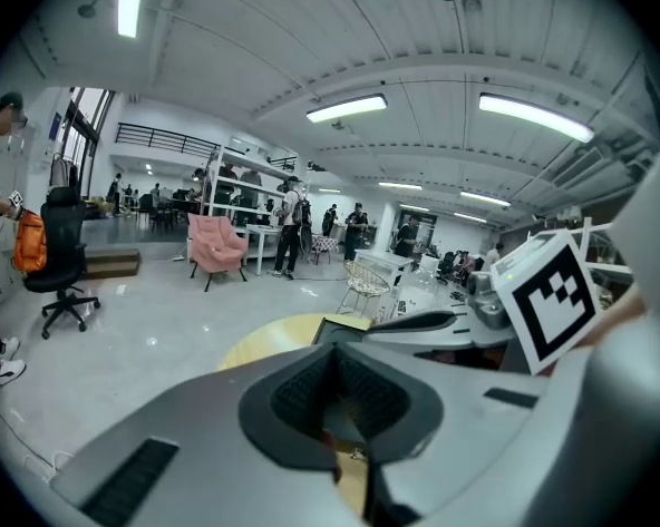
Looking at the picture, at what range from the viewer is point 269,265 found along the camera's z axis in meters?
3.11

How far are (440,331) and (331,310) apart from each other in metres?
2.01

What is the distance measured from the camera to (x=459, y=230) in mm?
4399

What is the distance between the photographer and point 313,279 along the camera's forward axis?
296.3 cm

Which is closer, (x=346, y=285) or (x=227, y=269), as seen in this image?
(x=227, y=269)

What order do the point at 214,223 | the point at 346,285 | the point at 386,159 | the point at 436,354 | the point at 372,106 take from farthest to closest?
the point at 386,159 → the point at 346,285 → the point at 214,223 → the point at 372,106 → the point at 436,354

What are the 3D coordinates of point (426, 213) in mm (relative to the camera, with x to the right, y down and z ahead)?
(2987, -1547, 4691)

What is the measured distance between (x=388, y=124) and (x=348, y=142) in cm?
113.8

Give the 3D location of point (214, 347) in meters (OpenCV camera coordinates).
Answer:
(-0.883, 0.647, 1.070)

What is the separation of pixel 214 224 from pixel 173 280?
0.95 meters

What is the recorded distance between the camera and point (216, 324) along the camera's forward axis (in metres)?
1.30

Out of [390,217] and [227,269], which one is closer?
[227,269]

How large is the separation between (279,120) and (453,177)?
413.0cm

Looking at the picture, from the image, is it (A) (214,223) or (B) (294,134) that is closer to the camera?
(A) (214,223)

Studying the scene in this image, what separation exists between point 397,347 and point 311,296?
7.236 feet

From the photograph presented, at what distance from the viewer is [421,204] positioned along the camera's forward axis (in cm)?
462.3

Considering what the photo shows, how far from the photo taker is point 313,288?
258.7cm

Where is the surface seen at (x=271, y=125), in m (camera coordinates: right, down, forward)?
(-1.227, -2.908, 2.828)

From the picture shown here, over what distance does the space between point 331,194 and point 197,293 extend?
14.282ft

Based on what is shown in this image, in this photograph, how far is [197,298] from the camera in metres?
1.56

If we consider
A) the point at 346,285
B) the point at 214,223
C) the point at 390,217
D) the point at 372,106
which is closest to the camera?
the point at 372,106

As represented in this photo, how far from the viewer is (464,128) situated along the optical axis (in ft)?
5.38

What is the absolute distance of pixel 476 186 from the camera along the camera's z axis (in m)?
3.22
